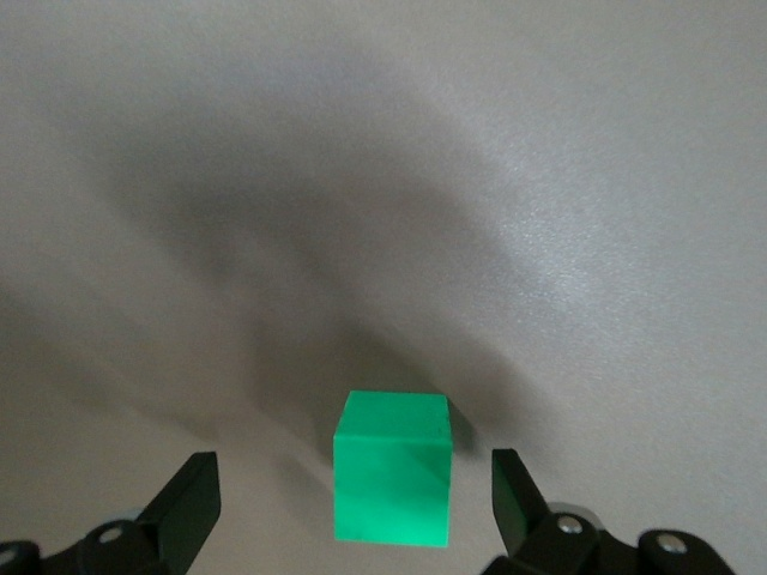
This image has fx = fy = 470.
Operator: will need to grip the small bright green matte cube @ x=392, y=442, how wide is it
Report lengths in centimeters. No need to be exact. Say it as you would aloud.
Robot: Three centimetres.
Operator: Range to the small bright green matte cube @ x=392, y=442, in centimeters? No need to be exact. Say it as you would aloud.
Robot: Thirteen centimetres.
